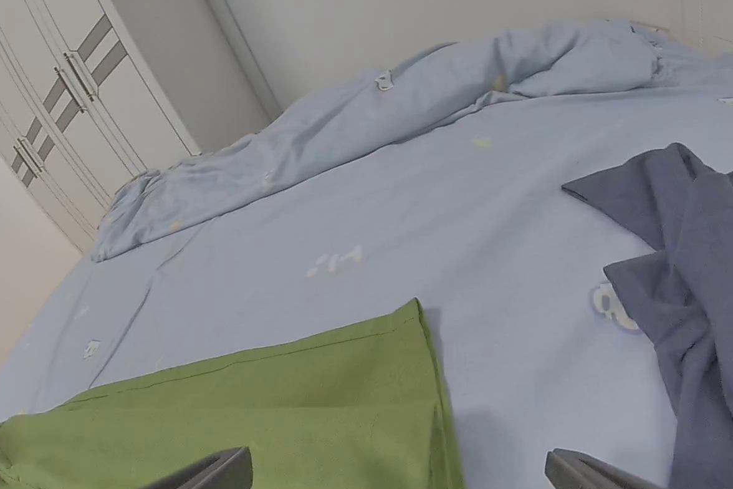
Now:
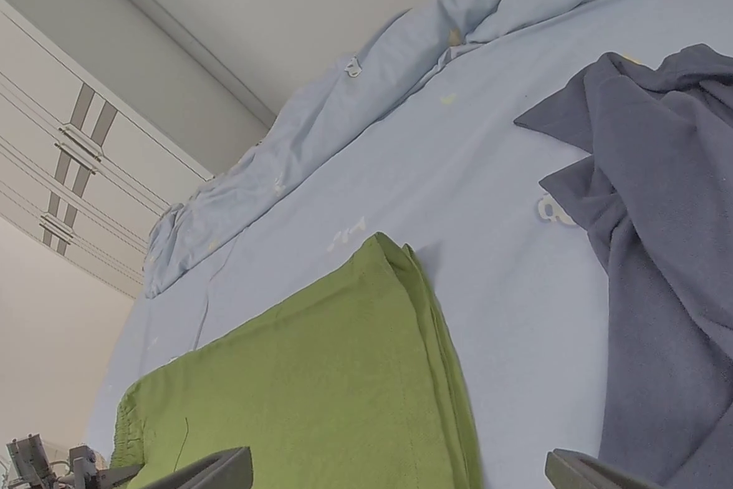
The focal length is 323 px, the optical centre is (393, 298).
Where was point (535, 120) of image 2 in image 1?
[588, 193]
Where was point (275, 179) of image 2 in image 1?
[265, 172]
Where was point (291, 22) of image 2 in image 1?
[327, 23]
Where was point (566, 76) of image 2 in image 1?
[625, 155]
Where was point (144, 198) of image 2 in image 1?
[123, 153]
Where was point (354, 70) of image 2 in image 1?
[386, 83]
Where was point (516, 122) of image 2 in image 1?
[564, 188]
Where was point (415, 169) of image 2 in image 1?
[436, 207]
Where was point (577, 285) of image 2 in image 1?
[634, 410]
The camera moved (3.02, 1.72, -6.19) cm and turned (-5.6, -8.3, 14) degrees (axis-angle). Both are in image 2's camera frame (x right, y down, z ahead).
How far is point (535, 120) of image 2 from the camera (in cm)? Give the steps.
Match in image 1: (588, 193)
Lens distortion: too large to triangulate
Depth by eye ~ 25.2 cm
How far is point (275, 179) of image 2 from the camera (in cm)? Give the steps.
Match in image 1: (265, 172)
Lens distortion: too large to triangulate
Depth by eye ~ 53.9 cm
